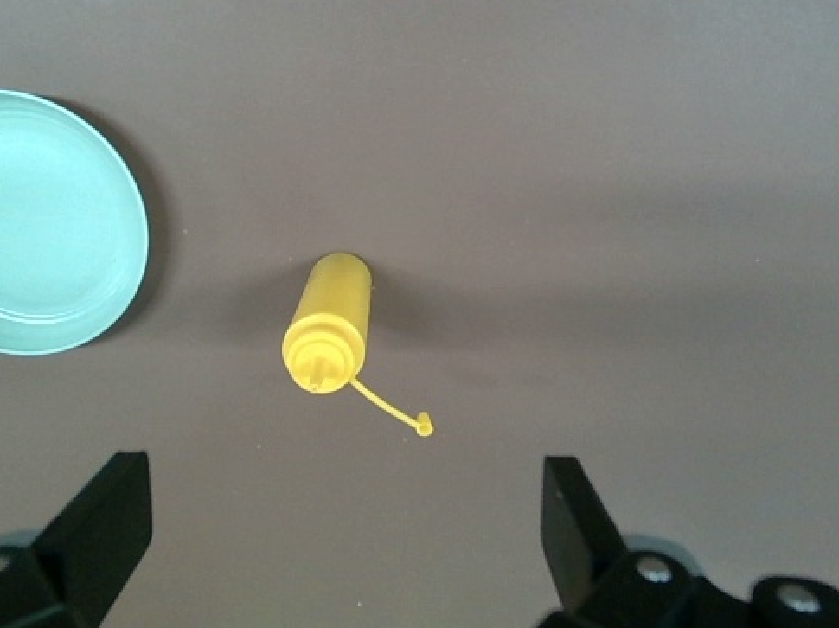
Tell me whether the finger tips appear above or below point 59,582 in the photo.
above
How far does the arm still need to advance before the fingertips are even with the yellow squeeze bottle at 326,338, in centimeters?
20
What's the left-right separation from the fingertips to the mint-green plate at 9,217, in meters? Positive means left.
0.28
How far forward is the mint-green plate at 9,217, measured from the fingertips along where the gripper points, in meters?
0.34
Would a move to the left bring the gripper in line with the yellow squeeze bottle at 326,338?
yes
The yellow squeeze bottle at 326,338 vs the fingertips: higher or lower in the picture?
higher
